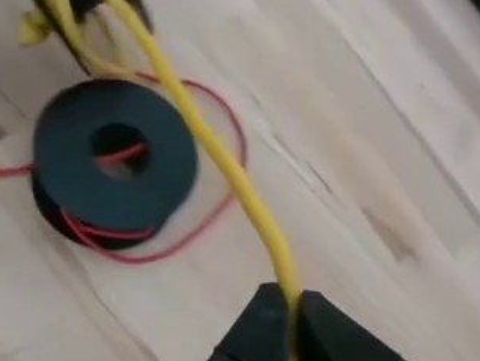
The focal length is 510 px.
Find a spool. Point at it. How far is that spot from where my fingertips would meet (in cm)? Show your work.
Where the fingertips would meet: at (294, 310), depth ≈ 10.9 cm
Spool: at (107, 115), depth ≈ 21.3 cm
Forward = object depth - fingertip depth = 21.3 - 10.9 = 10.4 cm
Right of the fingertips ≈ -6.8 cm
Down from the fingertips ≈ -6.3 cm
Distance = √(forward² + right² + down²) = √(10.4² + (-6.8)² + (-6.3)²) = 13.9 cm
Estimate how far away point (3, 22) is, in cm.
24.1
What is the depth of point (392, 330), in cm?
27.6
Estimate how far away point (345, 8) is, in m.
0.337
